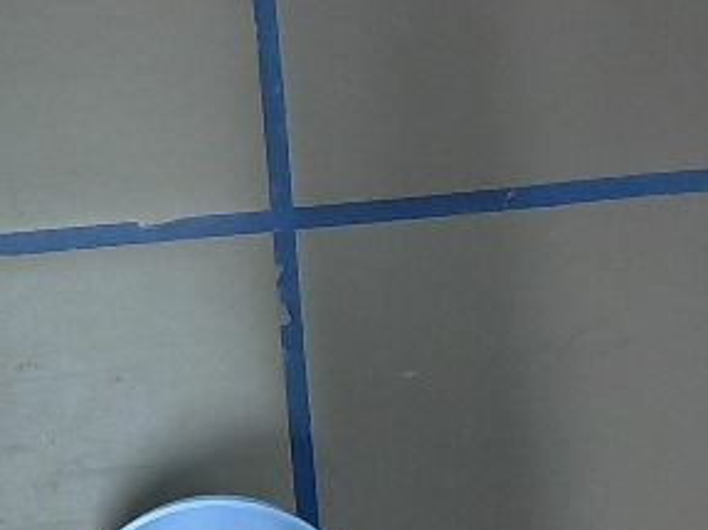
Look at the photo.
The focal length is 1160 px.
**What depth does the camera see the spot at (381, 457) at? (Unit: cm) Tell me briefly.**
Somewhere near 52.8 cm.

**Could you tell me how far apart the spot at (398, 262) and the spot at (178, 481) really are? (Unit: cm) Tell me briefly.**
Looks like 14.1 cm.

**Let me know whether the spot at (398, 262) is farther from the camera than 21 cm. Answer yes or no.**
yes

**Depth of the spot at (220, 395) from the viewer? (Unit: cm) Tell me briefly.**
I'd estimate 51.6 cm.

